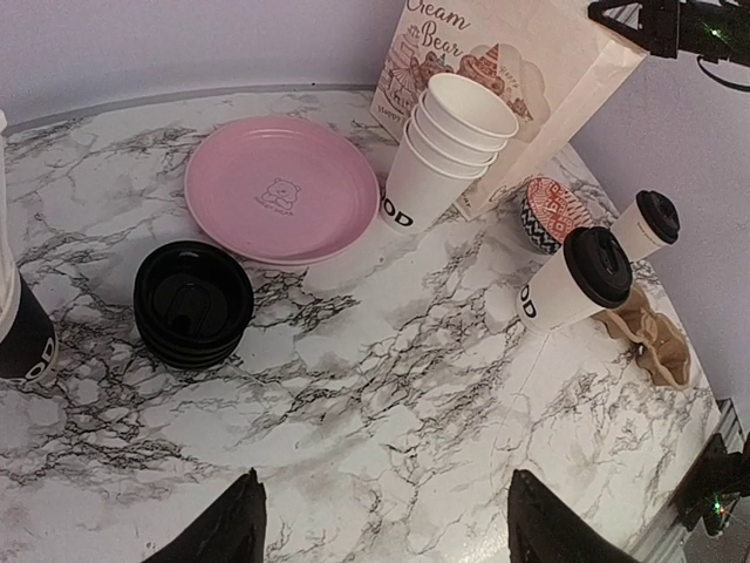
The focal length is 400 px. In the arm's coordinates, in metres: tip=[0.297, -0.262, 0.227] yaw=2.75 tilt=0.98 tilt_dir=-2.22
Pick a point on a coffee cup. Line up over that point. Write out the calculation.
Coffee cup: at (584, 280)
Going straight down, the gripper lands at: (288, 489)
Offset right in the image ≈ 0.235 m
Offset up in the image ≈ 0.167 m
Image right, in the arm's axes = (cos(yaw), sin(yaw)) = (cos(2.75), sin(2.75)) = (-0.924, 0.382)
Image up, in the arm's axes = (-sin(yaw), cos(yaw)) = (-0.382, -0.924)
Move = offset right · image right + offset up · image up = 0.235 · (-0.924, 0.382) + 0.167 · (-0.382, -0.924) = (-0.281, -0.065) m
Target = tip + move = (0.297, -0.262) + (-0.281, -0.065) = (0.016, -0.327) m
Distance to move = √((-0.281)² + (-0.065)²) = 0.288 m
Lined up before moving (within 0.02 m)? 0.288 ≥ 0.02, so no
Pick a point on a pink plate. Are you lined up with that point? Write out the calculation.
Pink plate: at (279, 188)
Going straight down, the gripper lands at: (288, 489)
Offset right in the image ≈ -0.037 m
Offset up in the image ≈ 0.287 m
Image right, in the arm's axes = (cos(yaw), sin(yaw)) = (cos(2.75), sin(2.75)) = (-0.924, 0.382)
Image up, in the arm's axes = (-sin(yaw), cos(yaw)) = (-0.382, -0.924)
Move = offset right · image right + offset up · image up = -0.037 · (-0.924, 0.382) + 0.287 · (-0.382, -0.924) = (-0.075, -0.279) m
Target = tip + move = (0.297, -0.262) + (-0.075, -0.279) = (0.222, -0.541) m
Distance to move = √((-0.075)² + (-0.279)²) = 0.289 m
Lined up (within 0.02 m)? 0.289 ≥ 0.02, so no
